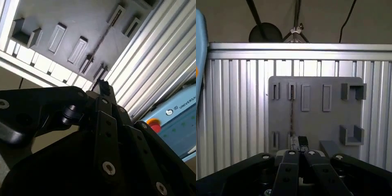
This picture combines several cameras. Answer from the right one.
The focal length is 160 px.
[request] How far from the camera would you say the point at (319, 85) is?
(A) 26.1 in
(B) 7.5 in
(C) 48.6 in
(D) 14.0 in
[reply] (D) 14.0 in
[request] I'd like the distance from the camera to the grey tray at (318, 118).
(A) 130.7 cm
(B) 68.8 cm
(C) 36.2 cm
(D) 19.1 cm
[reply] (C) 36.2 cm
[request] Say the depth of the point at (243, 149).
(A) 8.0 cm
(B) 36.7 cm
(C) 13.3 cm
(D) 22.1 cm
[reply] (B) 36.7 cm
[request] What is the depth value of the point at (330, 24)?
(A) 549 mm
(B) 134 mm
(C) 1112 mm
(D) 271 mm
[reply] (C) 1112 mm
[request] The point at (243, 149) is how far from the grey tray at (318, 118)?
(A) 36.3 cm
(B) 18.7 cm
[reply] (B) 18.7 cm
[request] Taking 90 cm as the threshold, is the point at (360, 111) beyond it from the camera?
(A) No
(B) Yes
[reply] (A) No
